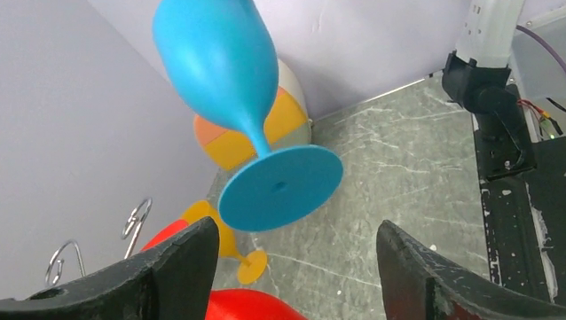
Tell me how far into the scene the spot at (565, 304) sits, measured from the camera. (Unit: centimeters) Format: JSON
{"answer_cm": 37.9}
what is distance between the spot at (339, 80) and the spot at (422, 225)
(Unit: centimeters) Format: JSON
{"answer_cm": 48.4}
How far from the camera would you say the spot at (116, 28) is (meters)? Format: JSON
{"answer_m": 0.999}
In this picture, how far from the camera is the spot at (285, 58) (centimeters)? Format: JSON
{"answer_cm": 94.1}
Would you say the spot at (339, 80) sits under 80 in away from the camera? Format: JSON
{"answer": true}
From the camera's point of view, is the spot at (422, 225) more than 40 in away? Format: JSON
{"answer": false}
